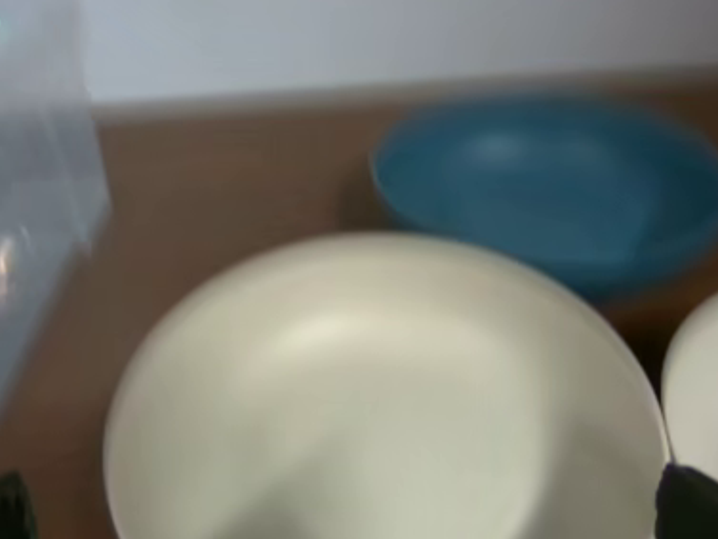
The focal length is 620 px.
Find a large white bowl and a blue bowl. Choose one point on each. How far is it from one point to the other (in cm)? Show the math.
Large white bowl: pixel (387, 452), depth ≈ 26.8 cm
Blue bowl: pixel (566, 181), depth ≈ 43.0 cm
Difference across the image ≈ 20.0 cm
Depth difference = 43.0 - 26.8 = 16.2 cm
Total distance = √(difference across the image² + depth difference²) = √(20.0² + 16.2²) = 25.7 cm
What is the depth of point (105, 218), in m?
0.43
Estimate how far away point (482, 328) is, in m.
0.30
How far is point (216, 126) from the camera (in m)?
0.54
